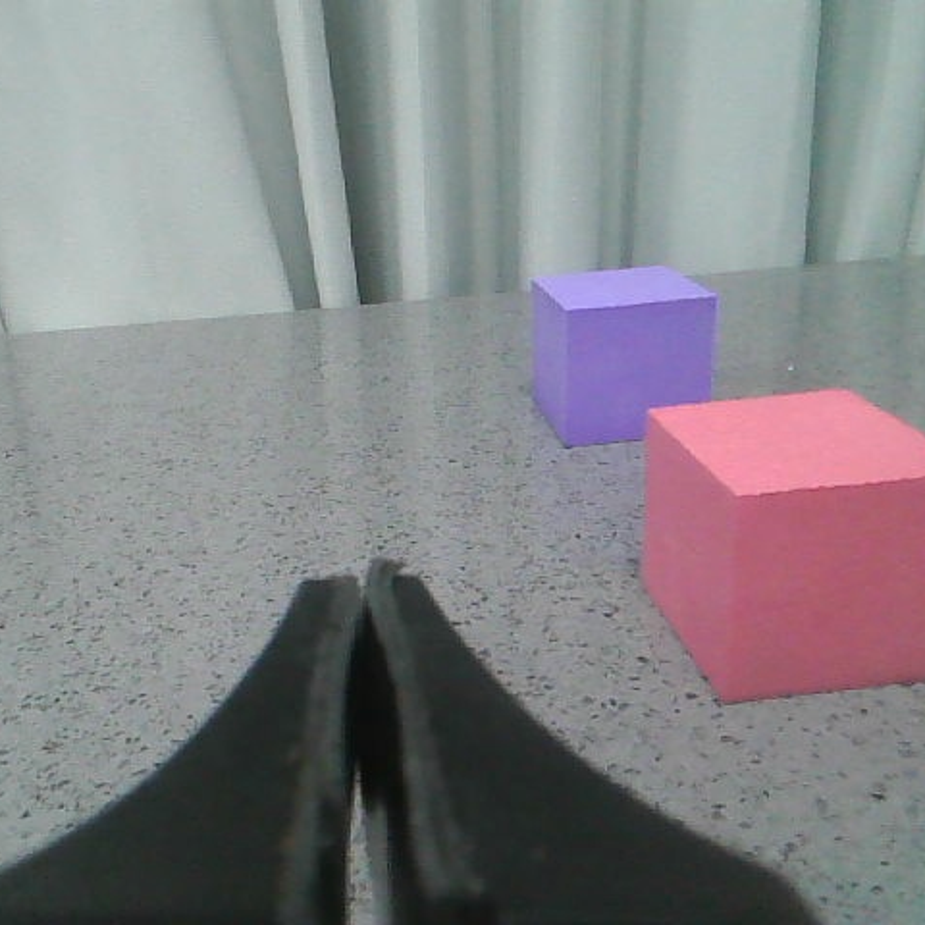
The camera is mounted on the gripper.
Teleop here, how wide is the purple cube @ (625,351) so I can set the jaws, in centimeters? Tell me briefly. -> For the purple cube @ (625,351), the width is 7.9 cm.
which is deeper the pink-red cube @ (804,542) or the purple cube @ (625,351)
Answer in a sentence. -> In terms of distance to the camera, between the pink-red cube @ (804,542) and the purple cube @ (625,351) the larger belongs to the purple cube.
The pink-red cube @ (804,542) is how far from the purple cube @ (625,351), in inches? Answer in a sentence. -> In the real scene, the purple cube @ (625,351) and the pink-red cube @ (804,542) are separated by 6.5 in, point to point.
